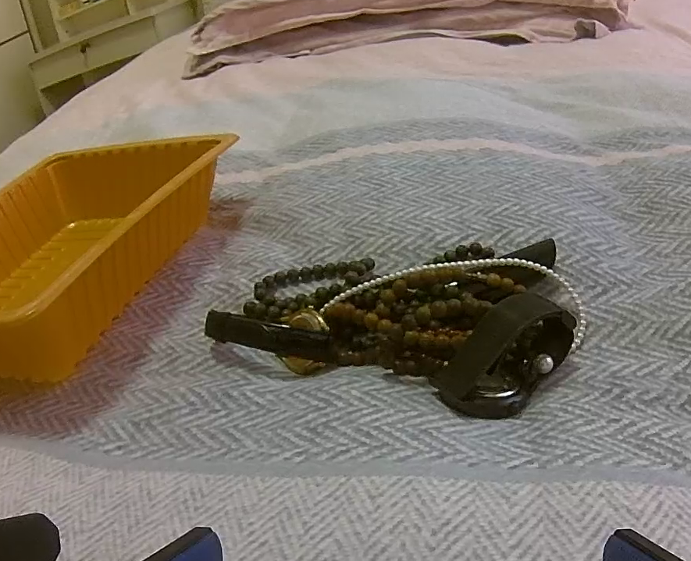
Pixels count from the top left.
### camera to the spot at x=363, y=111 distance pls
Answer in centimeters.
57.0 centimeters

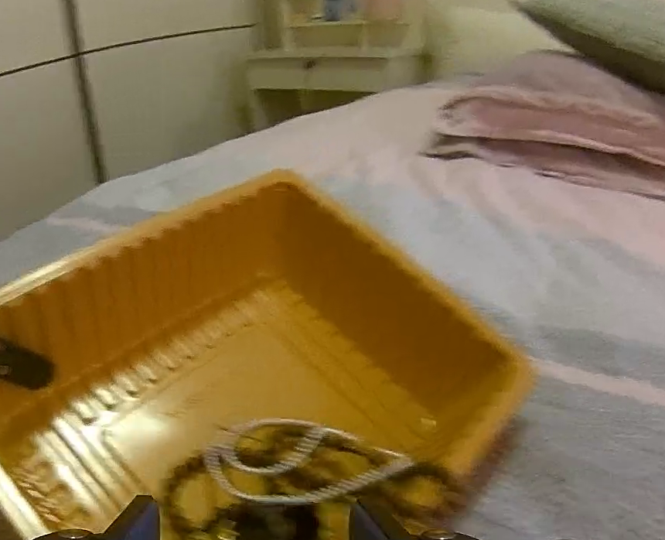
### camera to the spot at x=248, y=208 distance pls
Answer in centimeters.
35.1 centimeters

